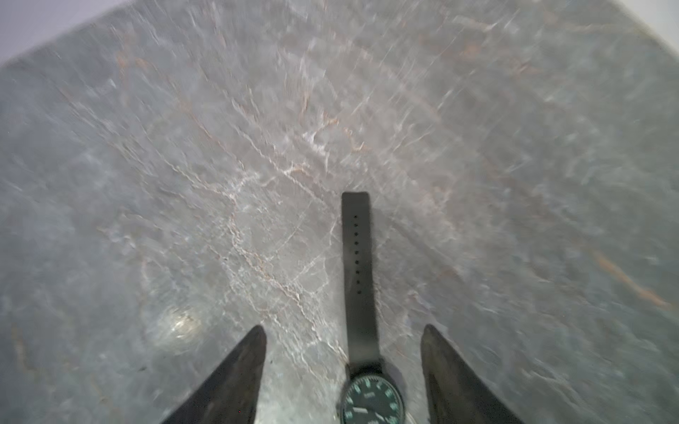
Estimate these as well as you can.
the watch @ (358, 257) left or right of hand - Right.
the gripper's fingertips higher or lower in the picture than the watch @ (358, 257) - Lower.
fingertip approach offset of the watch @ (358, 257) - 76 millimeters.
